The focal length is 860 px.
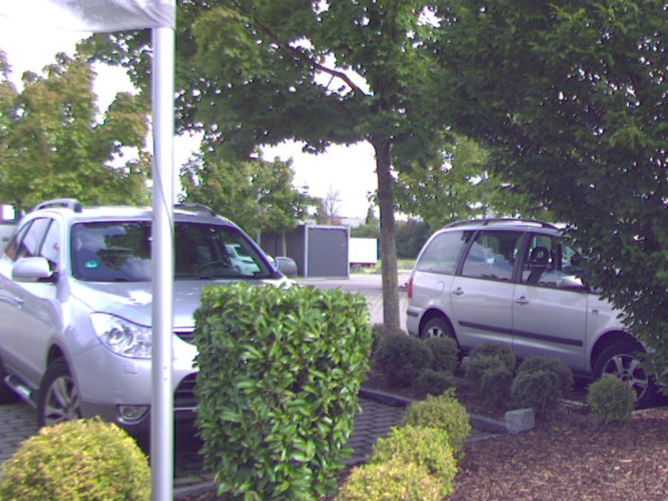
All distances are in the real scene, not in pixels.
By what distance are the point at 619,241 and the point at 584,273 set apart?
77 centimetres

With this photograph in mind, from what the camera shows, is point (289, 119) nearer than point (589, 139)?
No

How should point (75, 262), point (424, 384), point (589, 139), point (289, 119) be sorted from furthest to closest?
point (289, 119), point (424, 384), point (75, 262), point (589, 139)

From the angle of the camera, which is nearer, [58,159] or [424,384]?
[424,384]

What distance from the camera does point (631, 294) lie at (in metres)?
5.62

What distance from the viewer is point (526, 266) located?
29.1 ft

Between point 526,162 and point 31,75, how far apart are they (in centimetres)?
1640

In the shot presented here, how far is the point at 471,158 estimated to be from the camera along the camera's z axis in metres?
5.38

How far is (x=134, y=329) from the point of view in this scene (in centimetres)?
549

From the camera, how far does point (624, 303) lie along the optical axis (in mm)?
5743

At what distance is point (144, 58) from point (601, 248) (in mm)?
5077

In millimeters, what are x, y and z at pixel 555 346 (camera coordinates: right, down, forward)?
(2201, 914, 8360)

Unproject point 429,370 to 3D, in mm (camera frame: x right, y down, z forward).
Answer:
(1022, 1221, 9042)

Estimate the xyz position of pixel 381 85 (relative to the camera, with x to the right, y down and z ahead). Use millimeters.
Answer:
(589, -1891, 10306)

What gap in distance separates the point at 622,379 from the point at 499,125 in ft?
7.28

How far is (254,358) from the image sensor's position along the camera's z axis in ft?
13.8

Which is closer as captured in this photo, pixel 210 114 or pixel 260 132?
pixel 210 114

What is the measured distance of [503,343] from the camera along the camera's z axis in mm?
8112

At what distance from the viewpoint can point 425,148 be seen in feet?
27.0

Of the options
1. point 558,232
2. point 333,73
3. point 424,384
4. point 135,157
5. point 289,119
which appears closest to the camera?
point 558,232

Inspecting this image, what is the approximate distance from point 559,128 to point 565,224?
0.98 metres

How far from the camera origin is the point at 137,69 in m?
8.61

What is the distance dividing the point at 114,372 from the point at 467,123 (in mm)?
2608
